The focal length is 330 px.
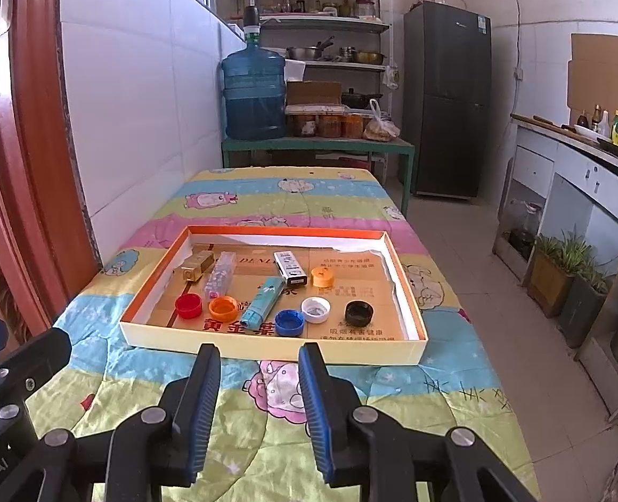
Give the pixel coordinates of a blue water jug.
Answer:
(254, 92)

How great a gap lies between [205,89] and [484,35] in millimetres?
2063

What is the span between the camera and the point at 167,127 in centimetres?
67.9

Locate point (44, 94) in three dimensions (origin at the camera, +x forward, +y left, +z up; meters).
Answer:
(0.267, 0.311, 0.201)

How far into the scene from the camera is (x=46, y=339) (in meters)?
0.10

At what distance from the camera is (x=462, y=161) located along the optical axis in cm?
223.5

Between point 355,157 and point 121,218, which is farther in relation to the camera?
point 355,157

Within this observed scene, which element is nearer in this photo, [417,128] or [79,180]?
[79,180]

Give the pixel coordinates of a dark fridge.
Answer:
[446, 98]

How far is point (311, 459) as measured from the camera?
0.21 m

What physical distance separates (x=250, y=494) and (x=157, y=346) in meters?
0.17

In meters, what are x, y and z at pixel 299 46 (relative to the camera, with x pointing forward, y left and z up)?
(2.220, 0.018, 1.610)

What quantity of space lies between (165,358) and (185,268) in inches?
5.15

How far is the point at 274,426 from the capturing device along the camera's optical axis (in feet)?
0.76

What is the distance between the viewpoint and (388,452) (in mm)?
64

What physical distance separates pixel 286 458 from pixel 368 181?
73.0 centimetres

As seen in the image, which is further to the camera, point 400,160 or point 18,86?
point 400,160

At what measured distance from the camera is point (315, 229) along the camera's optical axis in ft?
1.56

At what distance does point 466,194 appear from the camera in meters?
2.36
